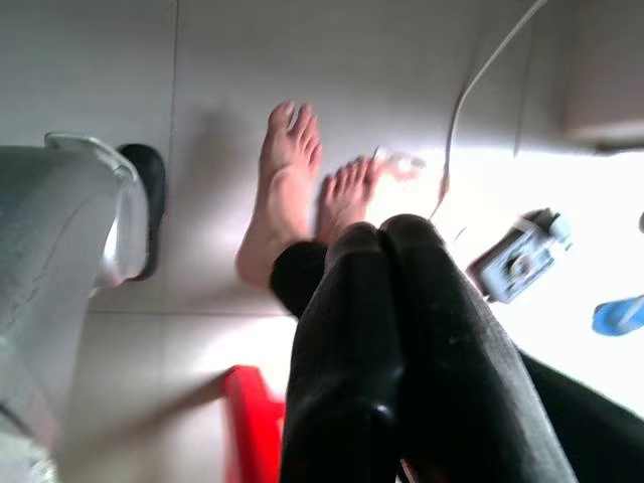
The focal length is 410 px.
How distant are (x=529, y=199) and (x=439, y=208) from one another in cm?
19.3

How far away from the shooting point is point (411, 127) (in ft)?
2.220

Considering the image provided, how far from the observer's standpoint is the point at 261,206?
44.9 cm

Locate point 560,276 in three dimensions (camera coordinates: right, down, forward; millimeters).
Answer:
(480, 80, 813)

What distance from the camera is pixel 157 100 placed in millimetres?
561

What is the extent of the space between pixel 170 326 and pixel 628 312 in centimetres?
93.0

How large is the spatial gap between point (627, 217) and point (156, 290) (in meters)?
0.912

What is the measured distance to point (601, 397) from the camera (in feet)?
0.289

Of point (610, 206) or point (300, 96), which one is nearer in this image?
point (300, 96)

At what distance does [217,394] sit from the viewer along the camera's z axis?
658mm

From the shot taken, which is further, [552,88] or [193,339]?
[552,88]

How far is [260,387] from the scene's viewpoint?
1.917 ft

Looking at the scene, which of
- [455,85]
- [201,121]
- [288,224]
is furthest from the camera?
[455,85]

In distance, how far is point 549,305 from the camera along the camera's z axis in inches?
32.51

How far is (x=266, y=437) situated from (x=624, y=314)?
829 mm

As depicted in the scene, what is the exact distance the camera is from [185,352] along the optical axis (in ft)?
2.070

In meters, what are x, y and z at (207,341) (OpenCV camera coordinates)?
(-0.181, 0.165, 0.635)

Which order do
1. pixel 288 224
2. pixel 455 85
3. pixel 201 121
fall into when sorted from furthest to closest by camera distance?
pixel 455 85 > pixel 201 121 > pixel 288 224

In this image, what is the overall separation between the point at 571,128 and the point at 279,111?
587mm

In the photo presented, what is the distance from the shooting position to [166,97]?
0.563 meters

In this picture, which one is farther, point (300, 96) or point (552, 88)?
point (552, 88)

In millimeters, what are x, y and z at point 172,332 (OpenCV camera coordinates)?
(-232, 148, 623)

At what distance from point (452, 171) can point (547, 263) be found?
0.286 m
